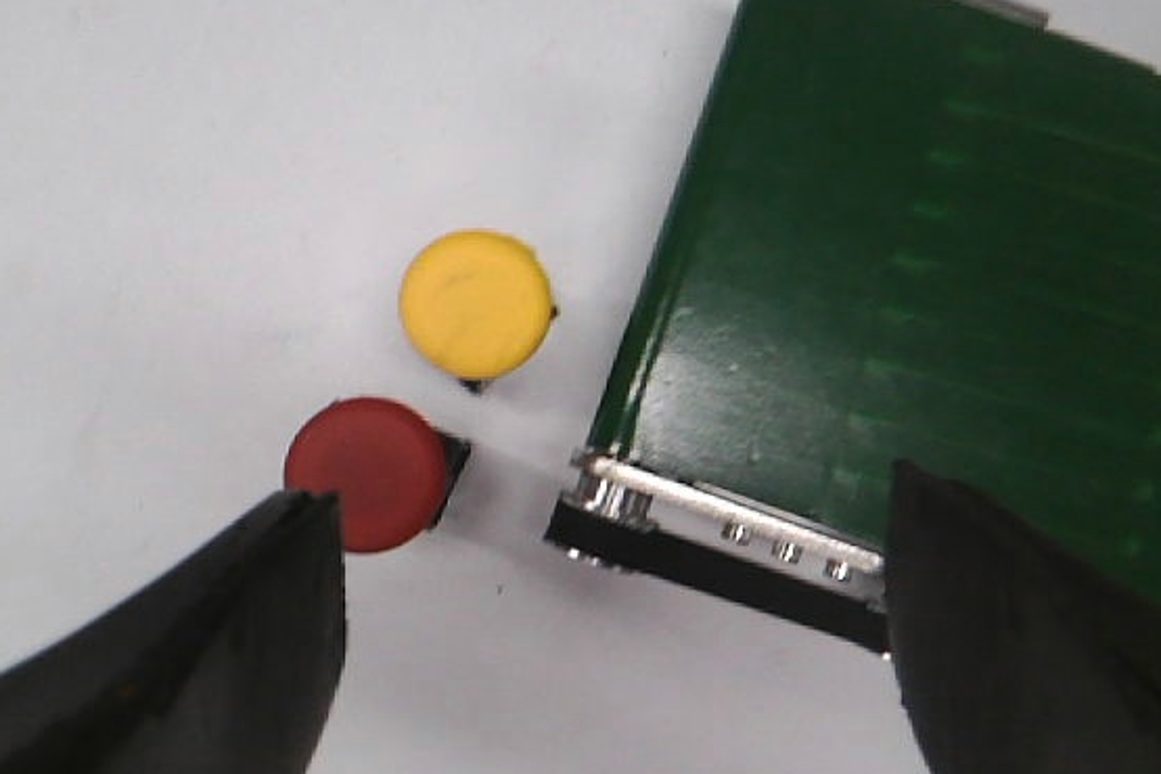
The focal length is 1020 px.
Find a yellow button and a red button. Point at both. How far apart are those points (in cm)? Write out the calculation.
Yellow button: at (477, 304), depth ≈ 25.7 cm
Red button: at (365, 471), depth ≈ 25.1 cm
Difference in the image plane ≈ 4.9 cm
Depth difference = 25.7 - 25.1 = 0.6 cm
Straight-line distance = √(difference in the image plane² + depth difference²) = √(4.9² + 0.6²) = 4.9 cm
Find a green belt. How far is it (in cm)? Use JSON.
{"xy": [948, 300], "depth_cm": 27.1}
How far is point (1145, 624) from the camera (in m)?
0.083
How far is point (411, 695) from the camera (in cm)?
31.9
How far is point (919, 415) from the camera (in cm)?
26.7
